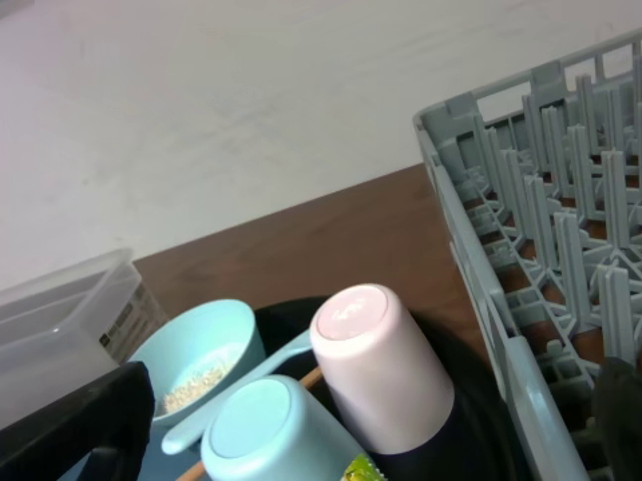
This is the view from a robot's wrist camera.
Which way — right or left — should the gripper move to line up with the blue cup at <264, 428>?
Left
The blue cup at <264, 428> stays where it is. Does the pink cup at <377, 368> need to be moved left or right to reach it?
Left
